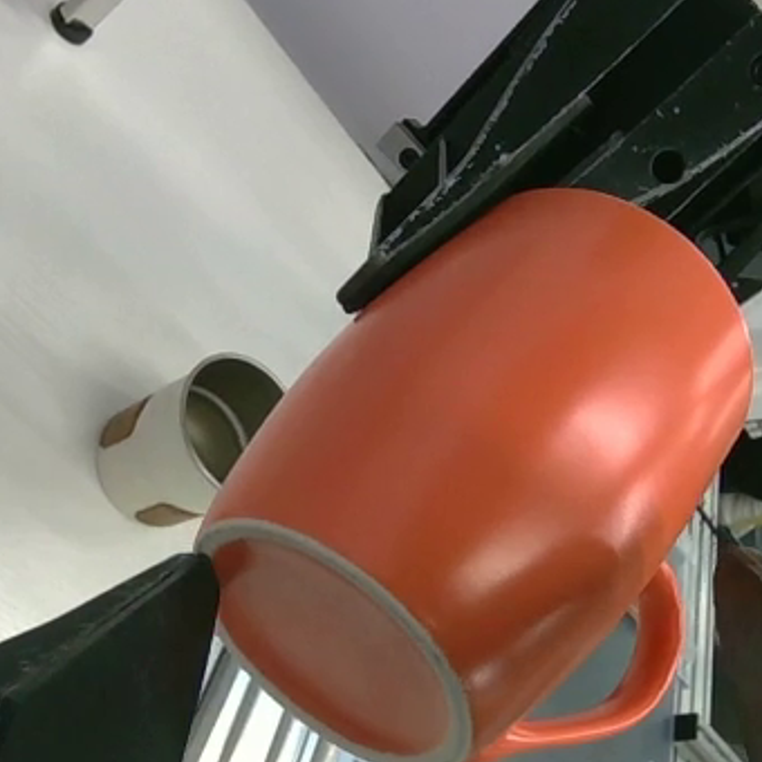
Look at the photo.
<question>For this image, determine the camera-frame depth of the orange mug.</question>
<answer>13.3 cm.</answer>
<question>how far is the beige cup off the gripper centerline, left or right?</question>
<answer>14.1 cm left.</answer>
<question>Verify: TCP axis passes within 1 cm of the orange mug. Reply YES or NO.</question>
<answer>NO.</answer>
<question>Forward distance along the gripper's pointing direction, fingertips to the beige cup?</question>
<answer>18.9 cm.</answer>
